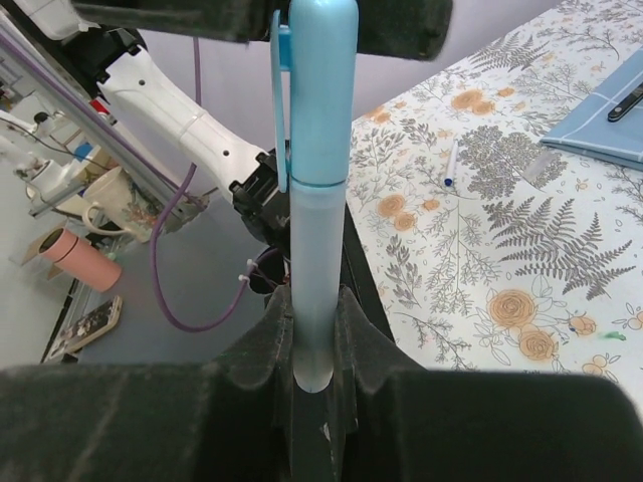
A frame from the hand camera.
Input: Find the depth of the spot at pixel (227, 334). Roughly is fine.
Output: around 21 inches
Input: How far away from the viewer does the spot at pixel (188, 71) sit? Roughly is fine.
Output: around 26 inches
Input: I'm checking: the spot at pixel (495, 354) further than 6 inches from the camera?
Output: yes
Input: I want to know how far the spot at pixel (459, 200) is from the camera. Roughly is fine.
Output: around 19 inches
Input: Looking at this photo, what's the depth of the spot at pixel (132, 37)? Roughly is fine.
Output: around 17 inches
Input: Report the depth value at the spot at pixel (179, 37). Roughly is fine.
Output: around 24 inches
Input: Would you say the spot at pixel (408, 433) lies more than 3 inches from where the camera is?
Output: no
